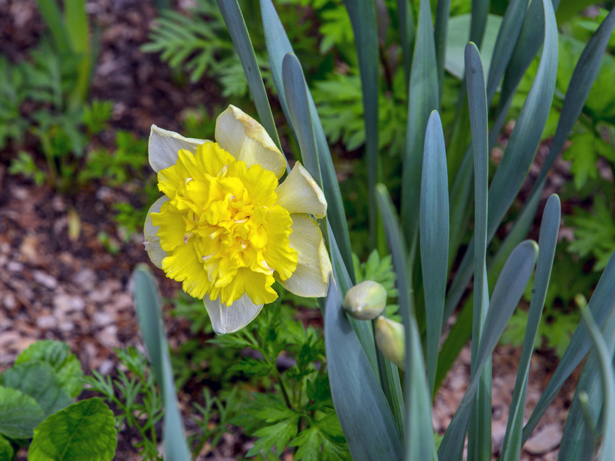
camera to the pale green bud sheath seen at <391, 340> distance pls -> The pale green bud sheath seen at <391, 340> lies at roughly 14 inches from the camera.
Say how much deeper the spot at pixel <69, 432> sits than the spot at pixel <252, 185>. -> Along the optical axis, the spot at pixel <69, 432> is offset behind the spot at pixel <252, 185> by 3 inches.
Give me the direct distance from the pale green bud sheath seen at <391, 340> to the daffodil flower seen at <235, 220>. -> The pale green bud sheath seen at <391, 340> and the daffodil flower seen at <235, 220> are 3 inches apart.
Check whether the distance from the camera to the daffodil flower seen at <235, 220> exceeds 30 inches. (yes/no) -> No.
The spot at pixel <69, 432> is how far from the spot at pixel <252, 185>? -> The estimated distance from the spot at pixel <69, 432> to the spot at pixel <252, 185> is 7 inches.
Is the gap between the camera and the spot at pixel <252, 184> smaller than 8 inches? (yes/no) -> No.
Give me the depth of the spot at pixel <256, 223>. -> The spot at pixel <256, 223> appears at a camera distance of 16 inches.
